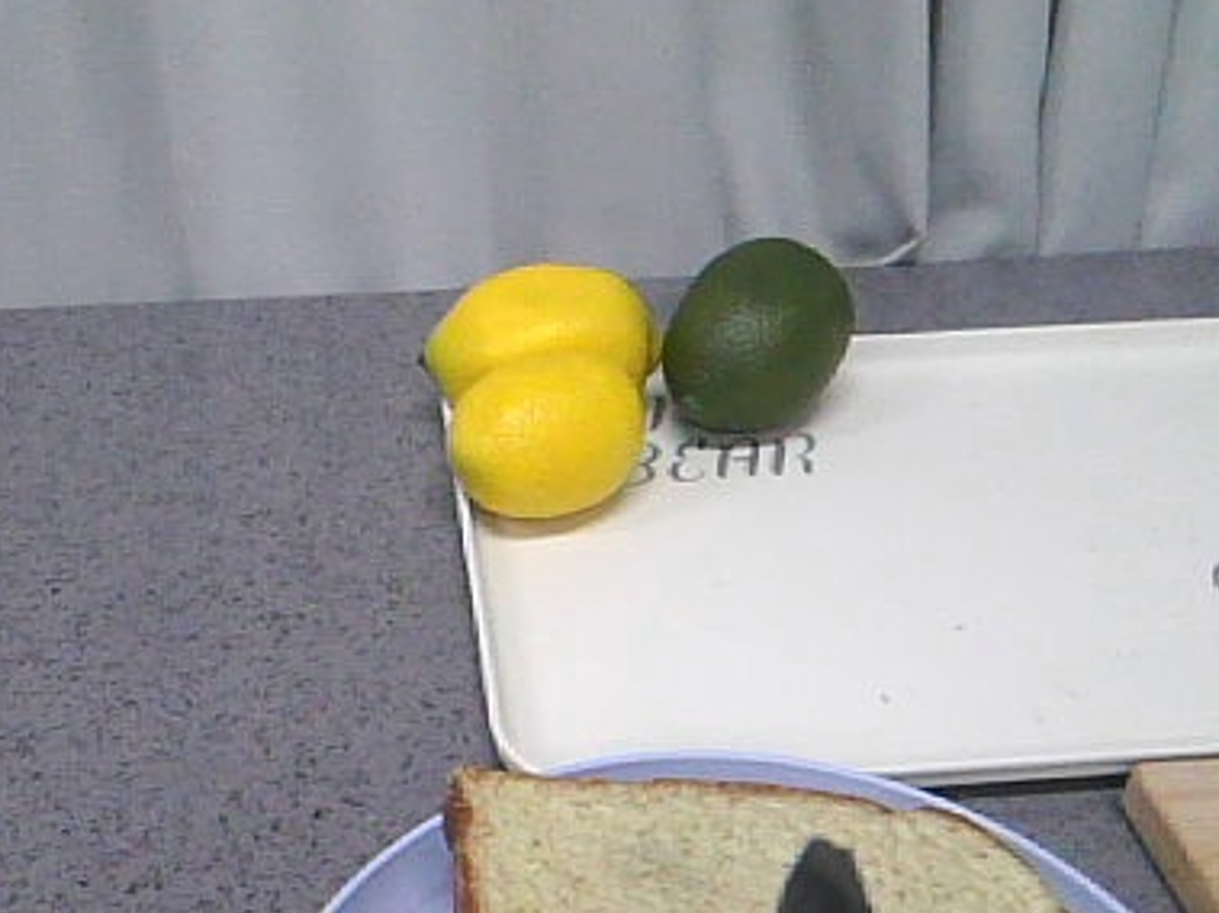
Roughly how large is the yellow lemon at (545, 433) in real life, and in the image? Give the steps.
Physical span ~ 6.8 cm
Opposite edges: (451, 433), (644, 433)
Span in pixels = 644 - 451 = 193 px
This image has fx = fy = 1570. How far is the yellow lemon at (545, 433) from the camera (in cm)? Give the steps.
Distance = focal length * physical span / span in pixels = 1570 * 6.8 / 193 = 55.3 cm
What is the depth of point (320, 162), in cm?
69.1
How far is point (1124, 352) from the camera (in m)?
0.666
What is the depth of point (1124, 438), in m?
0.614
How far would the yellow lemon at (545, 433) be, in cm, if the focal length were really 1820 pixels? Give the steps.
Distance = focal length * physical span / span in pixels = 1820 * 6.8 / 193 = 64.1 cm
